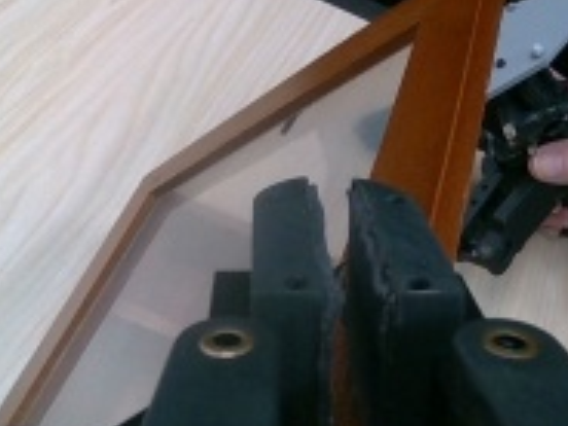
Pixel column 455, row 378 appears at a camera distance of 7.3 centimeters.
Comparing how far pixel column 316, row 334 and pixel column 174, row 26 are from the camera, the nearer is pixel column 316, row 334.
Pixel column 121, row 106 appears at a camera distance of 42.3 centimeters.
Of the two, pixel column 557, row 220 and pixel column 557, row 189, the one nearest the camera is pixel column 557, row 189.
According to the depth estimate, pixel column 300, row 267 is 8.5 centimeters from the camera.
